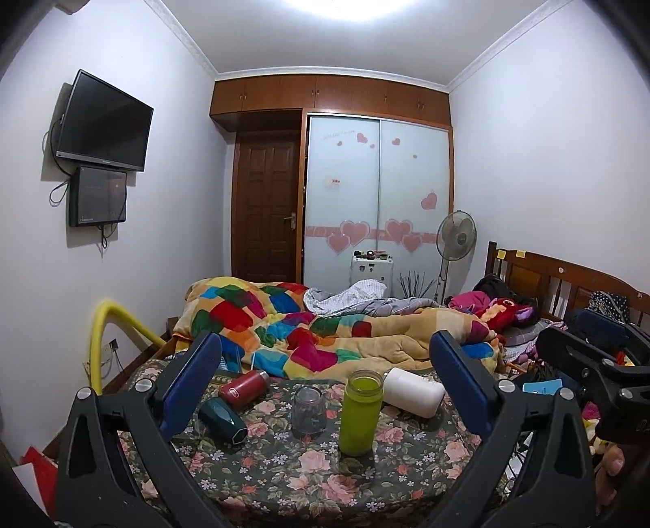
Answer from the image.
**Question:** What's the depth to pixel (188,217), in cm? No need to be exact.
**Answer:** ~204 cm

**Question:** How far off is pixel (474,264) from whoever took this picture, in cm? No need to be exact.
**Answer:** ~193 cm

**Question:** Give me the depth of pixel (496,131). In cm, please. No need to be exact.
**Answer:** ~143 cm

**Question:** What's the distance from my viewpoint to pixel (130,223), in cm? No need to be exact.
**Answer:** ~121 cm

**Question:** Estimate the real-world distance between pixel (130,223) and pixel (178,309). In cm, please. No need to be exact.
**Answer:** ~93 cm

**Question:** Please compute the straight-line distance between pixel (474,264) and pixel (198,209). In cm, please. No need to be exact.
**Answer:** ~265 cm

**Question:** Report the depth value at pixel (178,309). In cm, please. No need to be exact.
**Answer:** ~187 cm

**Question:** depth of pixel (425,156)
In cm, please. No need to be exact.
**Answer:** ~225 cm

